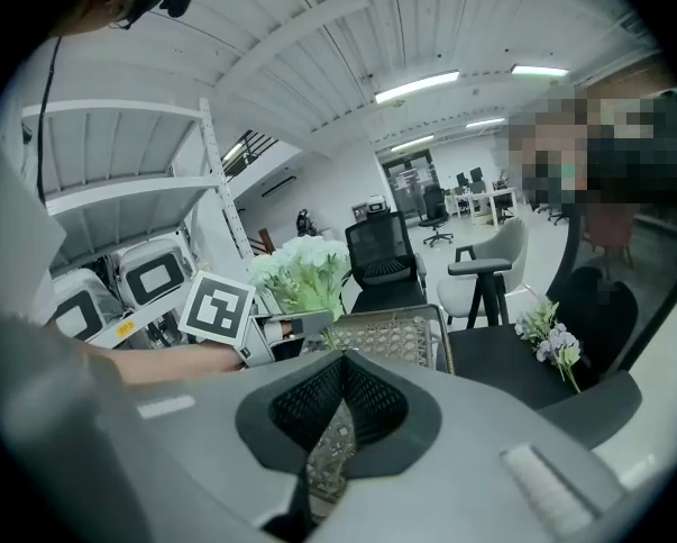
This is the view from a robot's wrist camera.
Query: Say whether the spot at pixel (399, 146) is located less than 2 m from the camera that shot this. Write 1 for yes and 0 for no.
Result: 0
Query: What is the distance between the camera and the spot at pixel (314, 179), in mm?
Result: I'd estimate 4212 mm.
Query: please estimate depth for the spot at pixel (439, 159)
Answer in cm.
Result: Maybe 423.2 cm.
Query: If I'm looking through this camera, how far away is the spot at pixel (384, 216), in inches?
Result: 48.0 in, roughly.
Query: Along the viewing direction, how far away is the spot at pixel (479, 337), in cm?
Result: Roughly 50.9 cm from the viewpoint.
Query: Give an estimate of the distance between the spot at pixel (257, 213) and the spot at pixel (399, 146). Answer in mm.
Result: roughly 4475 mm
